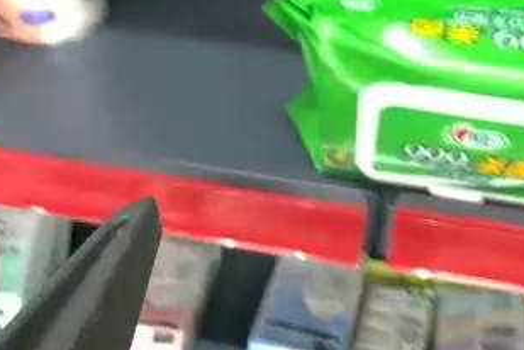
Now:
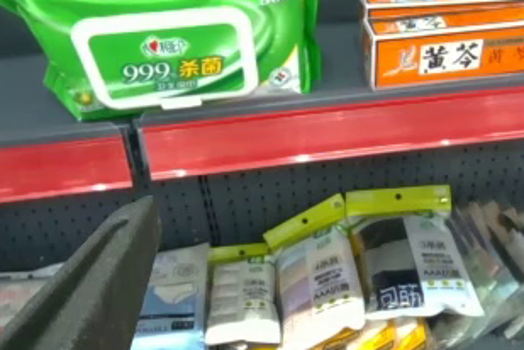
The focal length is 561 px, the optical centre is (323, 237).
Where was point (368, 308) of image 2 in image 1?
out of view
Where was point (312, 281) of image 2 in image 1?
[478, 346]
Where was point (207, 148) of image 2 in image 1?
[467, 254]
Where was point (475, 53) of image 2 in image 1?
out of view
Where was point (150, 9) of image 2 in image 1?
[478, 90]
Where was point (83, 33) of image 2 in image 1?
[378, 99]
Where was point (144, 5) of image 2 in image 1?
[473, 85]
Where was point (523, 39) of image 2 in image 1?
out of view
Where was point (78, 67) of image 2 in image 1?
[350, 128]
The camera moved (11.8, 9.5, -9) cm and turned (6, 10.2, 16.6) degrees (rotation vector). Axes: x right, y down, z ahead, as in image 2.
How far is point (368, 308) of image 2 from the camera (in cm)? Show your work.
Same point in image 1: out of view, so can't triangulate
Estimated depth ≈ 69.3 cm
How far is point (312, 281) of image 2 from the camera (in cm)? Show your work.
Same point in image 1: (478, 346)
Lens distortion: small
With the camera's turn undone = (478, 346) rotated by (-6, -10.2, -16.6) degrees = (410, 368)
Disparity in x = 410 - 312 = 98 px
Pixels from centre = 410 - 323 = 87 px
Depth = (focal length · move right - pixels from centre · move ahead) / disparity = (561 · 11.8 - 87 · (-9)) / 98 = (6619.8 - (-783)) / 98 = 7402.8 / 98 = 75.5 cm
